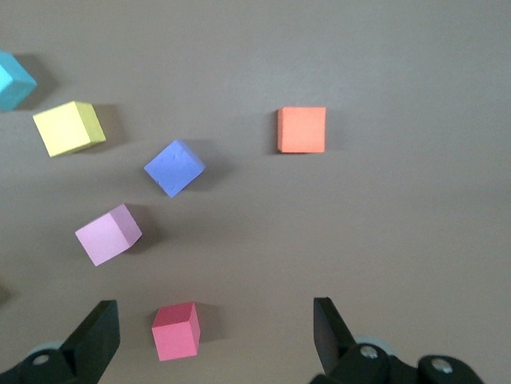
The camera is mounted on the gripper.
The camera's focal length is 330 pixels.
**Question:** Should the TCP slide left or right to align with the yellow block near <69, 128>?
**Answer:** Left

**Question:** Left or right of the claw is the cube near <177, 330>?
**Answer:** Left

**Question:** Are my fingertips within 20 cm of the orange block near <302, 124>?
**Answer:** No

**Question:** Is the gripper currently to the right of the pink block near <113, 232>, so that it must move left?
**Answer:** Yes

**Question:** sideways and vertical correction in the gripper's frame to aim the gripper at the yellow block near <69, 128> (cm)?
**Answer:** 22.2 cm to the left, then 9.9 cm up

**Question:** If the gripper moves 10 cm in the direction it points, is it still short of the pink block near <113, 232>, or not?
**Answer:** Yes

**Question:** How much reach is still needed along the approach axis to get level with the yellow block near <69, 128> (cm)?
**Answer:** 31.2 cm

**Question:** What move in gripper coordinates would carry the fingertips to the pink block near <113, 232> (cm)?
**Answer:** 16.8 cm to the left, then 5.0 cm down, then 31.5 cm forward

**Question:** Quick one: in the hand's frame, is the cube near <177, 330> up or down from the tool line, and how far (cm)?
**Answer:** 20.8 cm down

